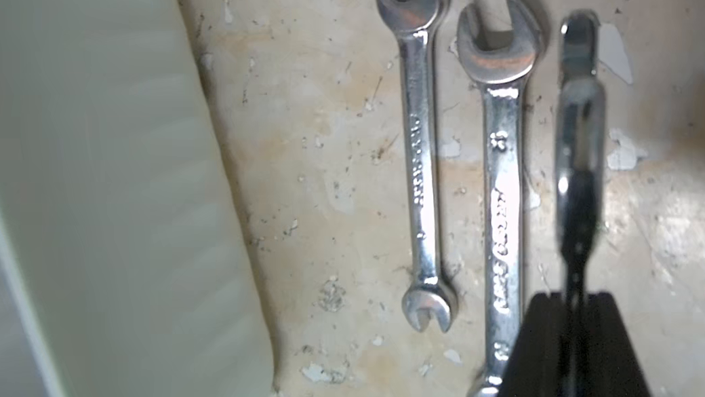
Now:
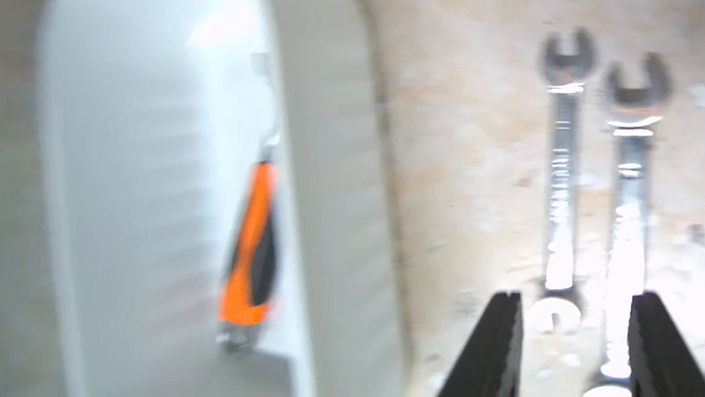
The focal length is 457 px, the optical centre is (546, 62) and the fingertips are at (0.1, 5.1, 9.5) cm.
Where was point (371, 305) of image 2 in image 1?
[211, 300]
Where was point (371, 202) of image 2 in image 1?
[196, 181]
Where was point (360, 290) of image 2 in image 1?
[192, 285]
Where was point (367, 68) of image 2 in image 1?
[172, 12]
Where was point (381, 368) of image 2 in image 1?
[235, 365]
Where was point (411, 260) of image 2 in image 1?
[265, 243]
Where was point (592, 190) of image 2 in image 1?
[460, 163]
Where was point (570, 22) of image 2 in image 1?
out of view
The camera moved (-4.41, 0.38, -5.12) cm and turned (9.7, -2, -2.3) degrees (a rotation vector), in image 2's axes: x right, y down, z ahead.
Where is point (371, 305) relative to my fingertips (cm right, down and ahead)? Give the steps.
Match in image 1: (211, 300)
Lens distortion: small
Corrected for the turn = (211, 300) rotated by (-9.7, 2, 2.3) degrees = (189, 385)
Shift in x = 189 - 371 = -182 px
Pixels from centre = 189 - 546 = -357 px
Depth = (focal length × move right - pixels from centre × move ahead) / shift = (457 × (-4.41) - (-357) × (-5.12)) / (-182) = (-2015.37 - 1827.84) / (-182) = -3843.21 / (-182) = 21.1 cm
Right of the camera ≈ -8.2 cm
Down from the camera ≈ 10.5 cm
Offset = (right, down, depth) - fingertips = (-8.2, 10.5, 21.1) - (0.1, 5.1, 9.5) = (-8.3, 5.4, 11.6) cm
If I closed now, would that point be between the fingertips? no
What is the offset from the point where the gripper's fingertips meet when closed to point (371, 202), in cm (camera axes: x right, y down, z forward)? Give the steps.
Match in image 1: (196, 181)
Lens distortion: small
Corrected for the turn = (196, 181) rotated by (-9.7, 2, 2.3) degrees = (195, 249)
Shift in x = 195 - 371 = -176 px
Pixels from centre = 195 - 546 = -351 px
Depth = (focal length × move right - pixels from centre × move ahead) / shift = (457 × (-4.41) - (-351) × (-5.12)) / (-176) = (-2015.37 - 1797.12) / (-176) = -3812.49 / (-176) = 21.7 cm
Right of the camera ≈ -8.3 cm
Down from the camera ≈ 6.2 cm
Offset = (right, down, depth) - fingertips = (-8.3, 6.2, 21.7) - (0.1, 5.1, 9.5) = (-8.4, 1.1, 12.2) cm
If I closed now, would that point be between the fingertips? no
